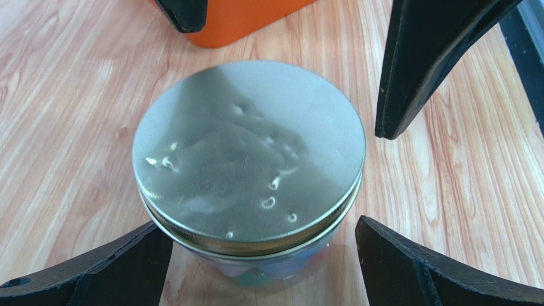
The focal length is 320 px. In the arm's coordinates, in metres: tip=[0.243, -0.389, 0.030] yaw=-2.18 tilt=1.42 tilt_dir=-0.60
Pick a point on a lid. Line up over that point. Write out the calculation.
Lid: pixel (250, 148)
Where the gripper would land: (265, 223)
Gap right in the picture ≈ -0.001 m
Gap up in the picture ≈ 0.004 m
Picture right, in the arm's axes = (cos(yaw), sin(yaw)) = (cos(-2.18), sin(-2.18)) = (-0.572, -0.820)
Picture up, in the arm's axes = (-sin(yaw), cos(yaw)) = (0.820, -0.572)
Move = gap right * picture right + gap up * picture up = -0.001 * (-0.572, -0.820) + 0.004 * (0.820, -0.572) = (0.004, -0.001) m
Target = tip + move = (0.243, -0.389) + (0.004, -0.001) = (0.247, -0.390) m
Length of the move = sqrt(0.004^2 + (-0.001)^2) = 0.004 m
Already lined up (within 0.02 m)? 0.004 < 0.02, so yes
